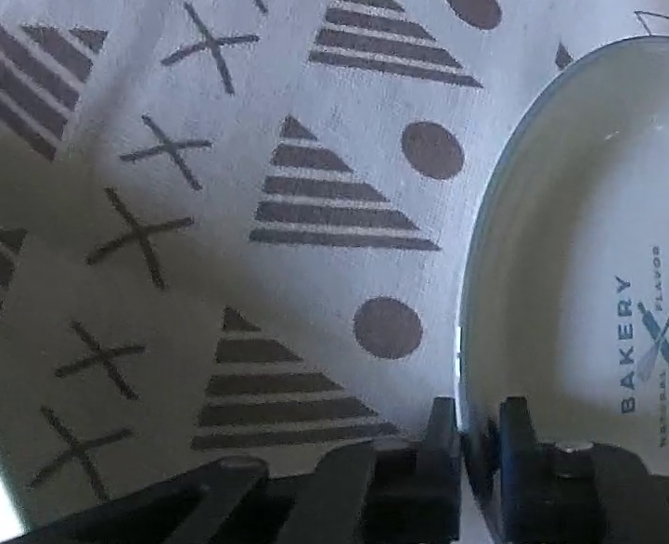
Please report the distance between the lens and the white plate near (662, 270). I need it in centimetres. Around 19.7 centimetres
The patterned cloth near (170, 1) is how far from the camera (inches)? Around 6.0 inches
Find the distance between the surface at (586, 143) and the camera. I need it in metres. Around 0.181 metres
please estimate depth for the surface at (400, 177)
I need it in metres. Around 0.173 metres
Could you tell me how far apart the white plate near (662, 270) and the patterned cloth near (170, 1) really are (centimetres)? Around 16.1 centimetres
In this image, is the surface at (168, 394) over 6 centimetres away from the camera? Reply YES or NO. YES
